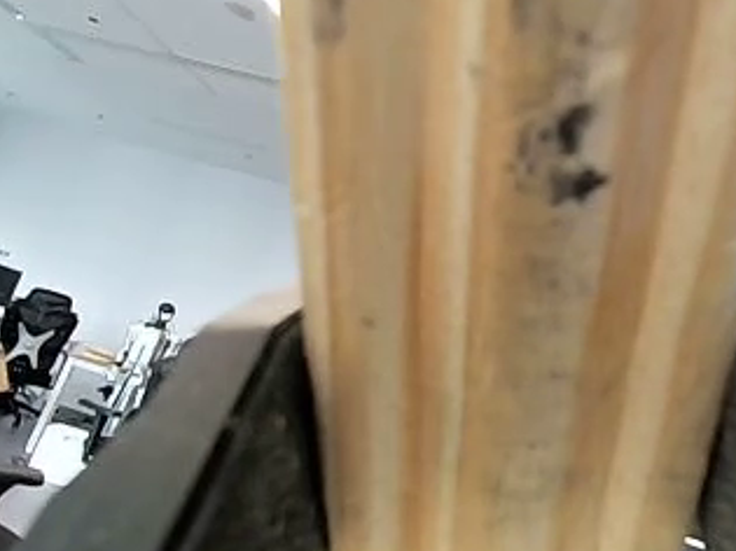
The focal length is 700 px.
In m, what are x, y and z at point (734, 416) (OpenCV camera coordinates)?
(0.038, 0.015, 0.069)

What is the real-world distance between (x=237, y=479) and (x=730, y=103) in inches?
2.12

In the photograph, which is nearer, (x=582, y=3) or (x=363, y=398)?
(x=582, y=3)

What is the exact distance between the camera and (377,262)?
2.72 inches

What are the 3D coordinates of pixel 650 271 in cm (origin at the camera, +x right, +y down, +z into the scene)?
(2.6, 0.0, 6.3)

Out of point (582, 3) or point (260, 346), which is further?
point (260, 346)

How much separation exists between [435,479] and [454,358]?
1.5 cm

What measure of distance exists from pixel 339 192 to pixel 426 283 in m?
0.012

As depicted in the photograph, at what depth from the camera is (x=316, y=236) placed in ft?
0.234

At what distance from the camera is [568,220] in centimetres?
6.2

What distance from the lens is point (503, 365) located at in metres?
0.069

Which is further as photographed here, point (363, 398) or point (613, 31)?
point (363, 398)

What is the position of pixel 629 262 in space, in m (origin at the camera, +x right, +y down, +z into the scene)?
(0.024, -0.001, 0.062)

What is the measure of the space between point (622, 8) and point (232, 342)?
5.0cm

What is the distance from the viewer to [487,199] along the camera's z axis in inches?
2.46

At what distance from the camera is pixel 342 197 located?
0.223 ft

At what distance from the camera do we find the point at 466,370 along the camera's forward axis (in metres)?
0.070

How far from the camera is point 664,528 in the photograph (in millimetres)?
77

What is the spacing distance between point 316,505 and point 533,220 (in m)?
0.042

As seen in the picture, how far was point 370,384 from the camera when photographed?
7.5cm
